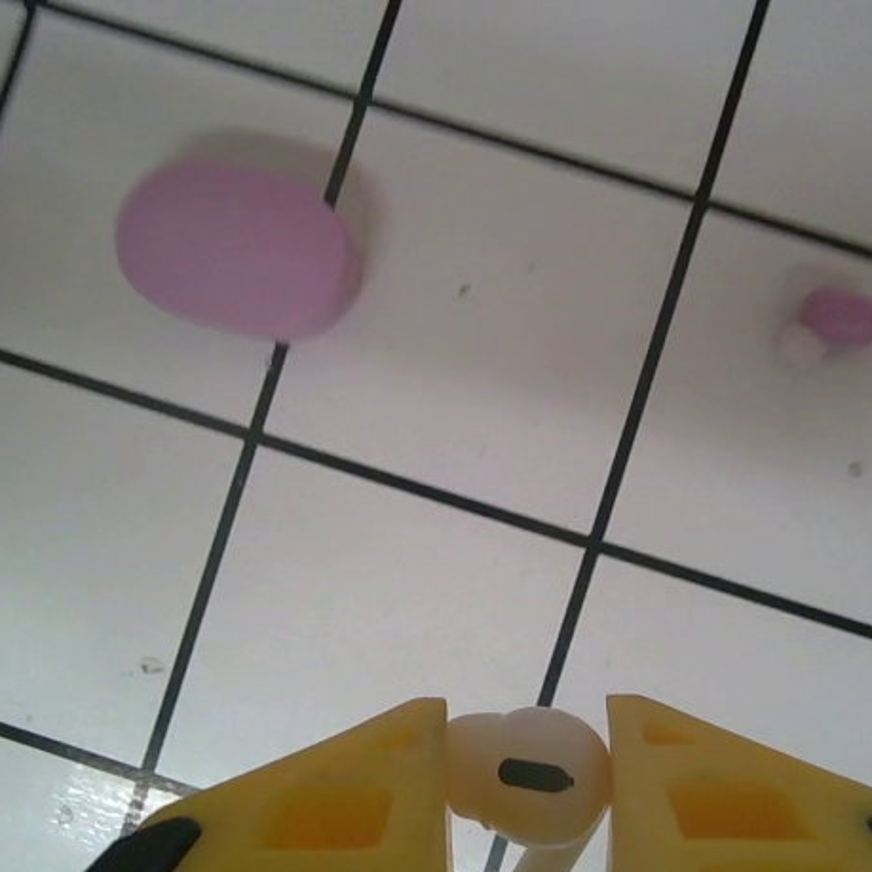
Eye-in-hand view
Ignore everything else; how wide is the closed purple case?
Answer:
4.1 cm
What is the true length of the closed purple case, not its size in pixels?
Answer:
6.2 cm
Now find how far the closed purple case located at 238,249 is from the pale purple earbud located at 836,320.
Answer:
15.4 cm
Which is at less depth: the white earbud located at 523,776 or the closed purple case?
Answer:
The white earbud
